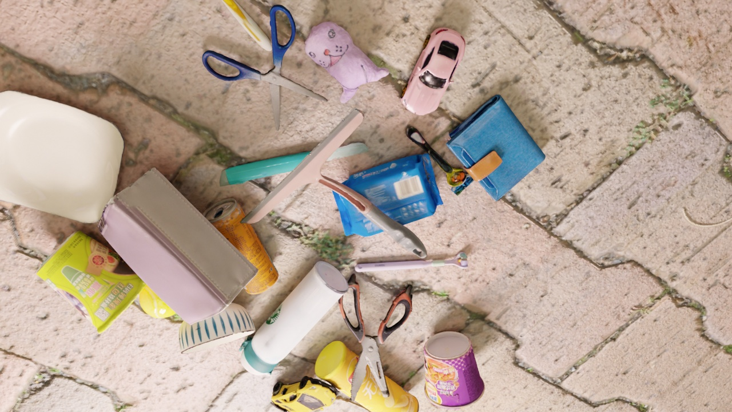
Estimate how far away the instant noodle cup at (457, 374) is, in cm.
93.9
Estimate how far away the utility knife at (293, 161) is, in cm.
75.9
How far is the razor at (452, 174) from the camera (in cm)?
78.4
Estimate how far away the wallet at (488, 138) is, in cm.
78.1
